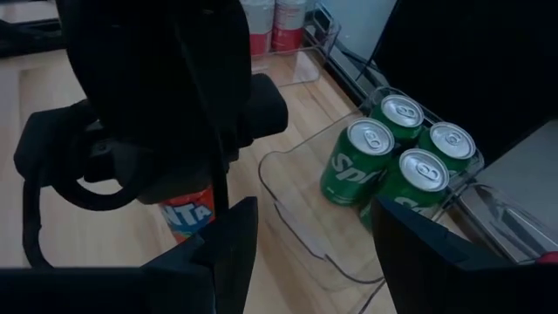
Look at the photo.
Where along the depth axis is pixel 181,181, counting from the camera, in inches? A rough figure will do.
7in
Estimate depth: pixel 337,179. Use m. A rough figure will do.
0.36m
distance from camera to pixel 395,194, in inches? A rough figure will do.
12in
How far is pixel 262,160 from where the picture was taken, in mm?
441mm
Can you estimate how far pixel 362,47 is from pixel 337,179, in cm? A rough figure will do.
206cm
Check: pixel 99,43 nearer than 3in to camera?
no
